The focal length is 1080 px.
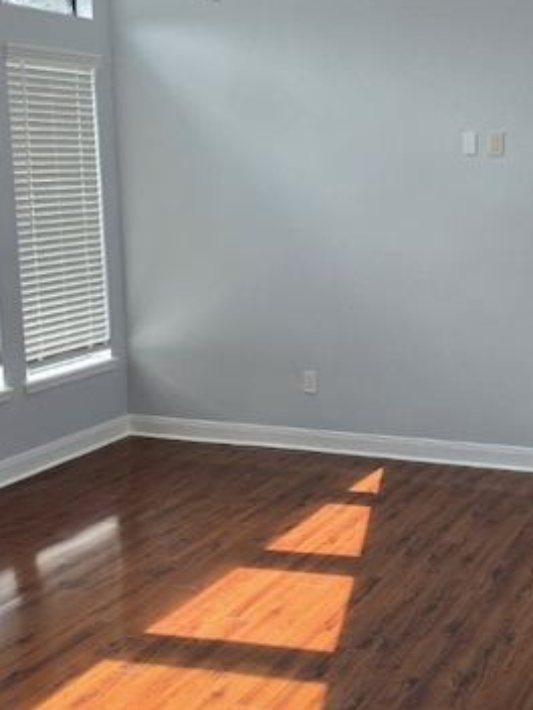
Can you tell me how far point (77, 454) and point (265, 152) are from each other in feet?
6.26

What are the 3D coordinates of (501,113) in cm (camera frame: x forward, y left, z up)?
(519, -115, 118)

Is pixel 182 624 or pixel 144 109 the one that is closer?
pixel 182 624

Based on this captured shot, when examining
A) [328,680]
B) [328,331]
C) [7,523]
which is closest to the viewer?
[328,680]

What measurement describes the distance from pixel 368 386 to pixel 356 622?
7.21 ft

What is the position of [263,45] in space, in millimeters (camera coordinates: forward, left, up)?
(5719, 3, 1620)

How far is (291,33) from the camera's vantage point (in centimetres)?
564

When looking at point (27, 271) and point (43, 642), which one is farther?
point (27, 271)

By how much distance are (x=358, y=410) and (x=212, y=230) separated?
4.16 feet

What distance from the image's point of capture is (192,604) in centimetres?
395

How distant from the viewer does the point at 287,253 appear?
19.1ft

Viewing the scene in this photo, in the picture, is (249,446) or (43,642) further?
(249,446)

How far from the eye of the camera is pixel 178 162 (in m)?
6.04

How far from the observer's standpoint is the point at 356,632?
3.63m

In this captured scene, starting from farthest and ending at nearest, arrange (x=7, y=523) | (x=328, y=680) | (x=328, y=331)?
1. (x=328, y=331)
2. (x=7, y=523)
3. (x=328, y=680)

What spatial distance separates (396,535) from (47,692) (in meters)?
1.74

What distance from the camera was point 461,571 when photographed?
412 cm

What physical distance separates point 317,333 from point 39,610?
2374 mm

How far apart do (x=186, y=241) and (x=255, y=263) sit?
1.42 feet

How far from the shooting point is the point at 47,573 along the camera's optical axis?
4324 mm

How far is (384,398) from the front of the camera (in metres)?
5.73

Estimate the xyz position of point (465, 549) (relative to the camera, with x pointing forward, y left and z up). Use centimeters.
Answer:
(436, -82, -80)

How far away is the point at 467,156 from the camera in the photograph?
209 inches
